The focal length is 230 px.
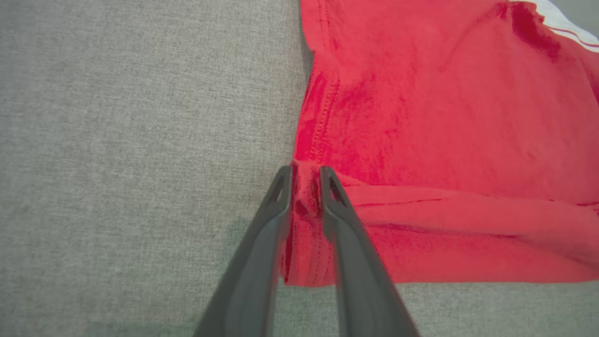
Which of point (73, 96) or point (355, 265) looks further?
point (73, 96)

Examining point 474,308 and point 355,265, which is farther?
point 474,308

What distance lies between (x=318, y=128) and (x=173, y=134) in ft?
0.258

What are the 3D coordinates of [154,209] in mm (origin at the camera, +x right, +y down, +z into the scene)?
(-72, 24, 111)

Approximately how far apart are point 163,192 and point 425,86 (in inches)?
7.01

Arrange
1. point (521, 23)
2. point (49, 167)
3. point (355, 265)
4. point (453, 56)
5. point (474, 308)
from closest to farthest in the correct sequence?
point (355, 265) < point (49, 167) < point (474, 308) < point (453, 56) < point (521, 23)

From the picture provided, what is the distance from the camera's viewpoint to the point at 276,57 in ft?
0.477

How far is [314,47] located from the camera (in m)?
0.139

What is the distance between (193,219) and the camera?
11.4cm

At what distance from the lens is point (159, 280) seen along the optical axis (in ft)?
0.345

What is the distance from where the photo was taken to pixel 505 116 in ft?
0.553

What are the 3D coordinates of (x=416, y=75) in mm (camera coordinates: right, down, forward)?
(83, -61, 160)

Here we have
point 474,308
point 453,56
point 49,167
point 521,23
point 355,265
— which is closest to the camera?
point 355,265

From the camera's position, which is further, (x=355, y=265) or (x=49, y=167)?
(x=49, y=167)

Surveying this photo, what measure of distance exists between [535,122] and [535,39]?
0.097m

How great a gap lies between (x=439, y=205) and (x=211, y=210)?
0.398 feet

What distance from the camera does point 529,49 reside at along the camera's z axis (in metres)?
0.198

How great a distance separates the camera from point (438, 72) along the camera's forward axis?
166 millimetres

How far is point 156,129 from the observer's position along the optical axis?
0.121 metres

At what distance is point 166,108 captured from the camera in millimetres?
124

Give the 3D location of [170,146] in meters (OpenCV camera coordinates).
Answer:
(-0.068, -0.008, 0.120)

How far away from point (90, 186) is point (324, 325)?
0.137 meters

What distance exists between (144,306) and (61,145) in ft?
0.298
